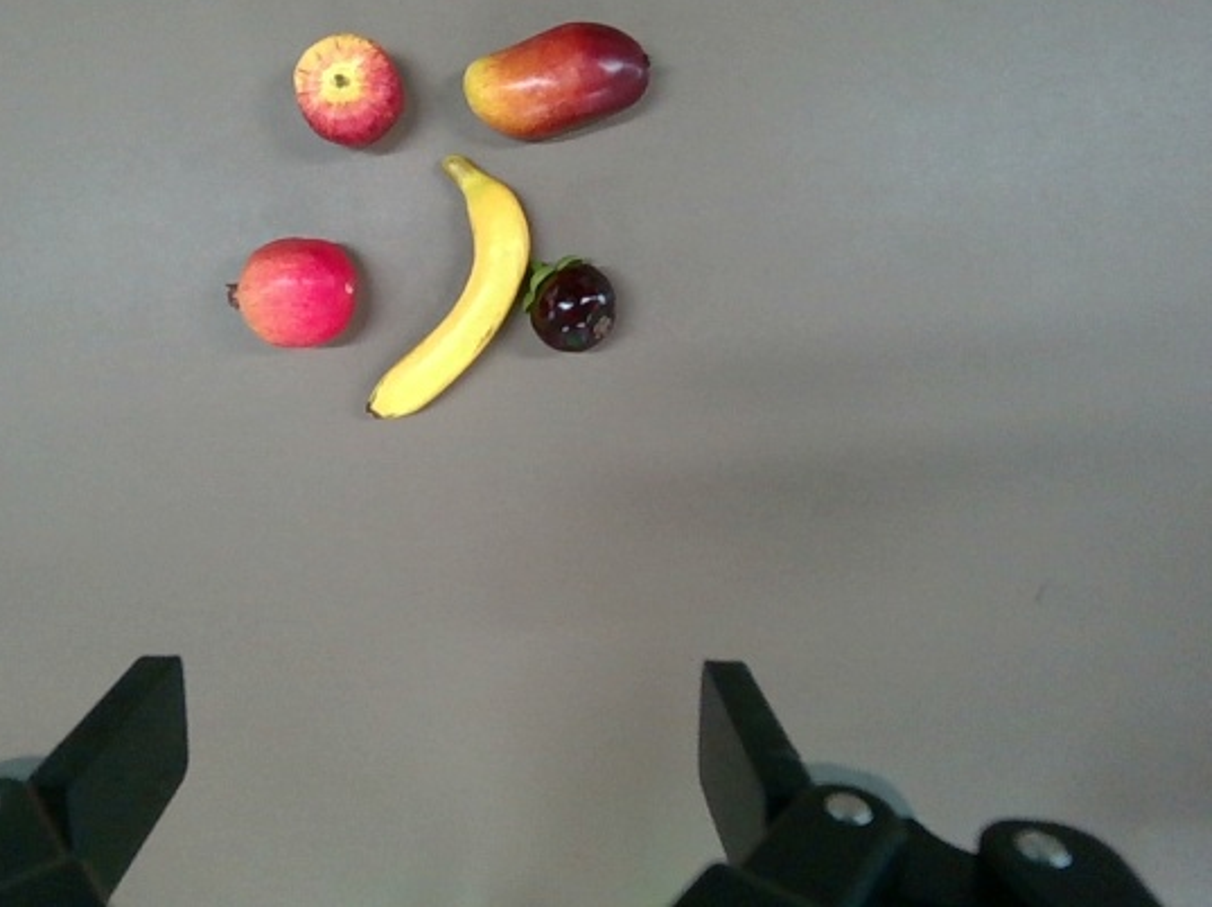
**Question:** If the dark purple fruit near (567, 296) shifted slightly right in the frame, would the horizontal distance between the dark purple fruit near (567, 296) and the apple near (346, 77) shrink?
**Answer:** no

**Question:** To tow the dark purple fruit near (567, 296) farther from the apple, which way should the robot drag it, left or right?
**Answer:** right

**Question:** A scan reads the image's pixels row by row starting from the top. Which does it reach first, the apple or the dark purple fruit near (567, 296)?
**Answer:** the apple

